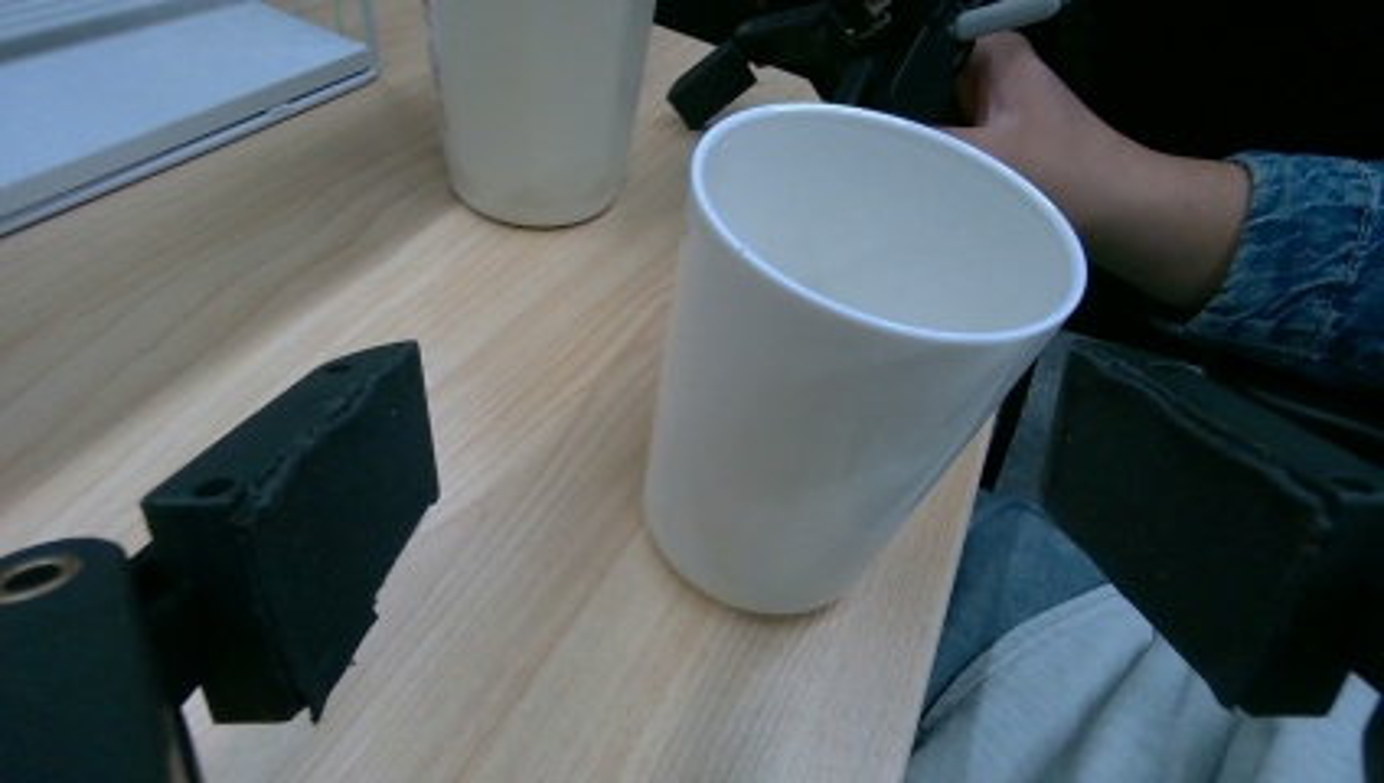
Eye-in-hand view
- Okay, and how long is the white cup near (882, 269)? Reply in plain English.
- 0.112 m end to end.
- Tell me if the white cup near (882, 269) is wider than 0.16 m. True or false?
- False.
- What is the distance between the camera and the white cup near (882, 269)? Reply in plain English.
- 0.165 m from the camera.
